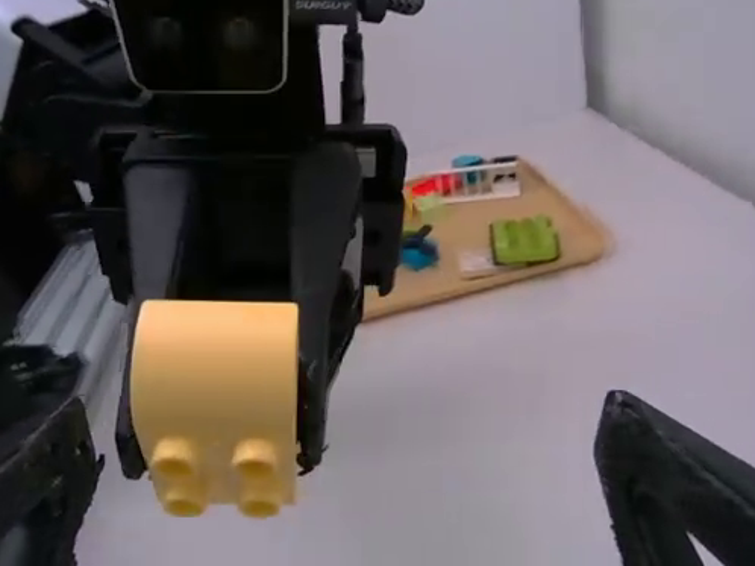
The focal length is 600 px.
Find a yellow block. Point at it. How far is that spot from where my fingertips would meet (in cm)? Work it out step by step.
Where the fingertips would meet: at (345, 427), depth ≈ 9.5 cm
Yellow block: at (214, 384), depth ≈ 11.3 cm
Ahead = object depth - fingertip depth = 11.3 - 9.5 = 1.8 cm
Right of the fingertips ≈ -2.5 cm
Down from the fingertips ≈ -0.1 cm
Straight-line distance = √(ahead² + right² + down²) = √(1.8² + (-2.5)² + (-0.1)²) = 3.1 cm
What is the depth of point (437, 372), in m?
0.486
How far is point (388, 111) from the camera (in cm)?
86.2
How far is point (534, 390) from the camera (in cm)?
44.6
